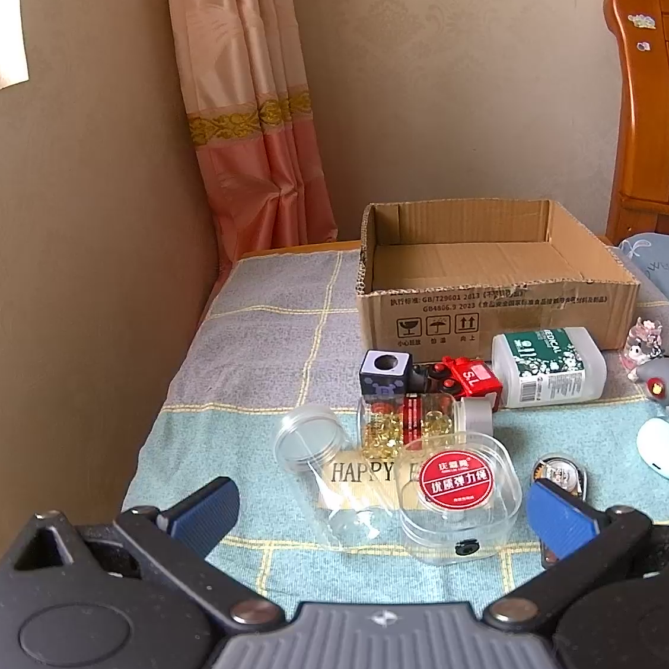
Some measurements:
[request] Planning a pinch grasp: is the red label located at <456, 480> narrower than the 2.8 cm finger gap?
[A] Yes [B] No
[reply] [B]
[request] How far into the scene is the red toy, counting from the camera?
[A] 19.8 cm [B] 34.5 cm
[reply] [B]
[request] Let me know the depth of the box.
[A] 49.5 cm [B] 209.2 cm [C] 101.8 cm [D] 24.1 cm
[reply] [A]
